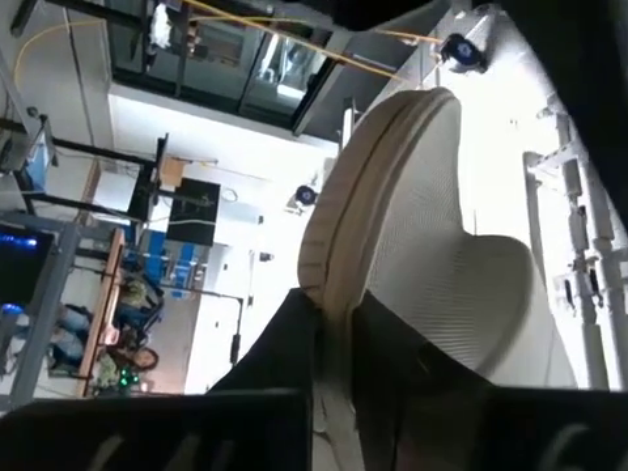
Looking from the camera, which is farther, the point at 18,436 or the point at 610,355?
the point at 610,355

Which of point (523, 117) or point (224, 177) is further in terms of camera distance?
point (224, 177)

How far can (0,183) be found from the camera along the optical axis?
109.89 inches

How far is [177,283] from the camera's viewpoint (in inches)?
156.63

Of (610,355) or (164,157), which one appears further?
(164,157)

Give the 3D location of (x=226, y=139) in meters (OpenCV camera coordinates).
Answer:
(-1.022, -1.127, 4.918)

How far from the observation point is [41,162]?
3142 mm

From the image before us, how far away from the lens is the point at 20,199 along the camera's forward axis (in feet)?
10.39

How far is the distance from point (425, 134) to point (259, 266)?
15.219 ft

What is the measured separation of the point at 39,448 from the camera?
0.04 metres

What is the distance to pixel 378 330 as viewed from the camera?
0.08 m

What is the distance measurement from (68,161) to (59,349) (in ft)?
6.32

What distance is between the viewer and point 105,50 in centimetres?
462.3

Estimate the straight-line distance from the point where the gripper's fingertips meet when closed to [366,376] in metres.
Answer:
0.04

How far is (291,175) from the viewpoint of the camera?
5195 millimetres

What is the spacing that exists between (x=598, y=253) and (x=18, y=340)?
129.15 inches

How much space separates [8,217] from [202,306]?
6.356 ft

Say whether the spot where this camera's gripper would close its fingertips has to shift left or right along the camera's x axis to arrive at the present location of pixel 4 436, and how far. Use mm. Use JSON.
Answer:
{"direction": "left", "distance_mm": 31}

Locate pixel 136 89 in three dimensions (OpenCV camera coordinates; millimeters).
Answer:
(-1987, -1635, 4632)

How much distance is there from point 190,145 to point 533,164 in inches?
149.65

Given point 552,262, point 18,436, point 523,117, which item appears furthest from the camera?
point 523,117

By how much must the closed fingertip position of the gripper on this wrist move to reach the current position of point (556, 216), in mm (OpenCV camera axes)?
(1218, -115, 2079)

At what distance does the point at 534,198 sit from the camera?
2325 mm

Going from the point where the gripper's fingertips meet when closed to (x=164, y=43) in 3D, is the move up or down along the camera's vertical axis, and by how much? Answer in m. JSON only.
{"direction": "up", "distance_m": 1.355}

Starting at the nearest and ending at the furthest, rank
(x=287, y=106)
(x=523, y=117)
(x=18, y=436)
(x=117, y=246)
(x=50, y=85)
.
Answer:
1. (x=18, y=436)
2. (x=523, y=117)
3. (x=117, y=246)
4. (x=50, y=85)
5. (x=287, y=106)

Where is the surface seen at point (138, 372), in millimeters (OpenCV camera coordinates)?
(-1591, 1235, 3727)
